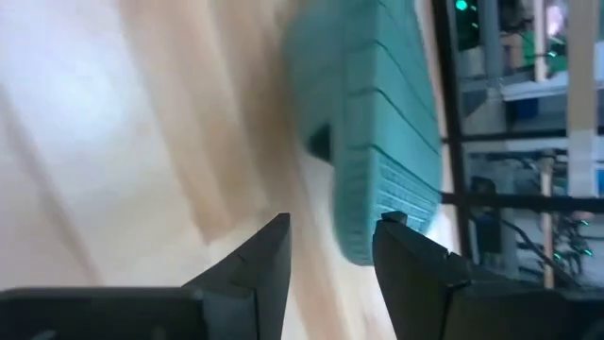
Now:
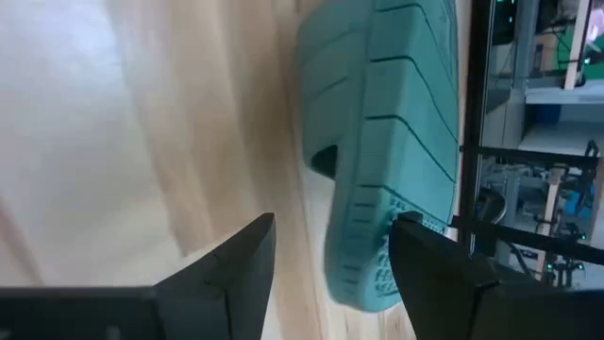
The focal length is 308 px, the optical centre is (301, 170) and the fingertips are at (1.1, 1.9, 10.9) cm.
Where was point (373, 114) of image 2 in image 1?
[354, 89]
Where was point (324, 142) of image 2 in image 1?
[316, 123]
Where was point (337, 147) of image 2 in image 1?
[329, 126]
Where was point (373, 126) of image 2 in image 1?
[356, 100]
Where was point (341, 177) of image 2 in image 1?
[336, 155]
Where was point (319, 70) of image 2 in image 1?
[306, 66]
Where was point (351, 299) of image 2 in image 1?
[363, 258]
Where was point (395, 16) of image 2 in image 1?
[363, 12]
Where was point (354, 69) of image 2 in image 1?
[334, 57]
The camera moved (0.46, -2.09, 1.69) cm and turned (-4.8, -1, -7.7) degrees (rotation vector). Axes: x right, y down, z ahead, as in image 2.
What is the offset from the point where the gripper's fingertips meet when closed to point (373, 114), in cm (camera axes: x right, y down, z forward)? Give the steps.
Match in image 1: (354, 89)
Lens distortion: small
With the camera's turn undone = (354, 89) rotated by (4.8, 1, 7.7) degrees = (373, 69)
Parallax in y = 69 - 114 = -45 px
Pixels from centre = 69 - 170 = -101 px
Depth = (focal length * move down - pixels from centre * move ahead) / parallax = (308 * (-2.09) - (-101) * 1.69) / (-45) = (-643.72 - (-170.69)) / (-45) = -473.03 / (-45) = 10.5 cm
Right of the camera = (x - centre x) * depth / focal length = (373 - 301) * 10.5 / 308 = 2.5 cm
Down from the camera = (y - centre y) * depth / focal length = (114 - 170) * 10.5 / 308 = -1.9 cm
Offset = (right, down, depth) - fingertips = (2.5, -1.9, 10.5) - (1.1, 1.9, 10.9) = (1.4, -3.8, -0.4) cm
Is that point where the fingertips would close? no
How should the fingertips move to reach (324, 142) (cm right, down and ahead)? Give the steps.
Match in image 1: (316, 123)
Lens distortion: small
With the camera's turn undone = (316, 123) rotated by (4.8, 1, 7.7) degrees = (330, 99)
Parallax in y = 99 - 142 = -43 px
Pixels from centre = 99 - 170 = -71 px
Depth = (focal length * move down - pixels from centre * move ahead) / parallax = (308 * (-2.09) - (-71) * 1.69) / (-43) = (-643.72 - (-119.99)) / (-43) = -523.73 / (-43) = 12.2 cm
Right of the camera = (x - centre x) * depth / focal length = (324 - 301) * 12.2 / 308 = 0.9 cm
Down from the camera = (y - centre y) * depth / focal length = (142 - 170) * 12.2 / 308 = -1.1 cm
Offset = (right, down, depth) - fingertips = (0.9, -1.1, 12.2) - (1.1, 1.9, 10.9) = (-0.2, -3.0, 1.3) cm
Is that point where the fingertips would close? no
